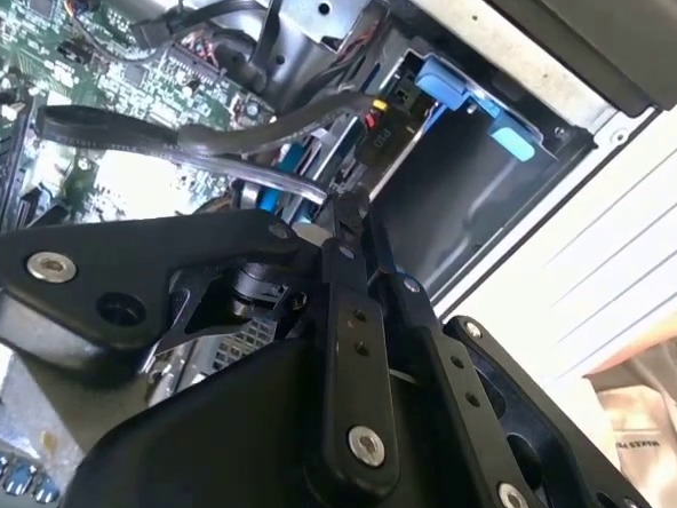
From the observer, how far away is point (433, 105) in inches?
6.16

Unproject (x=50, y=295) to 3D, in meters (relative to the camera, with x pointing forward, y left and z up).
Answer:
(0.065, 0.042, -0.006)

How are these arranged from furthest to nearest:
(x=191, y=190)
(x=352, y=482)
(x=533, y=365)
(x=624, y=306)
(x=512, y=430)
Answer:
(x=533, y=365) > (x=624, y=306) > (x=191, y=190) > (x=512, y=430) > (x=352, y=482)

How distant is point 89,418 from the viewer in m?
0.063

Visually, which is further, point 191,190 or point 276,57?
point 191,190

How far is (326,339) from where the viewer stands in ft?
0.270

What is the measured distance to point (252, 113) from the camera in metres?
0.288

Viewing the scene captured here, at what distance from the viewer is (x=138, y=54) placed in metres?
0.270

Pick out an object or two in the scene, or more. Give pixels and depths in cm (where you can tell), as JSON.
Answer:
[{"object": "small black connector", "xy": [377, 133], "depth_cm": 15.3}, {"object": "disk wire", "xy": [184, 133]}]

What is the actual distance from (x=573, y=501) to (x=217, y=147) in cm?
12.1

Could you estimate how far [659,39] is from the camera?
125 mm

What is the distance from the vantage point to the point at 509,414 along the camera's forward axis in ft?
0.326

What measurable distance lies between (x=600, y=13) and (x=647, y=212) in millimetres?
281

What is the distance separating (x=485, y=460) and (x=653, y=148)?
33.6cm

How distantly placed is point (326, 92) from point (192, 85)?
0.116 m

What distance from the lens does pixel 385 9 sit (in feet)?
0.602

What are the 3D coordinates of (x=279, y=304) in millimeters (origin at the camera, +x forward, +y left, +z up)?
(109, 14, -12)

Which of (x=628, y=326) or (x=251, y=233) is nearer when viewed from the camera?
(x=251, y=233)
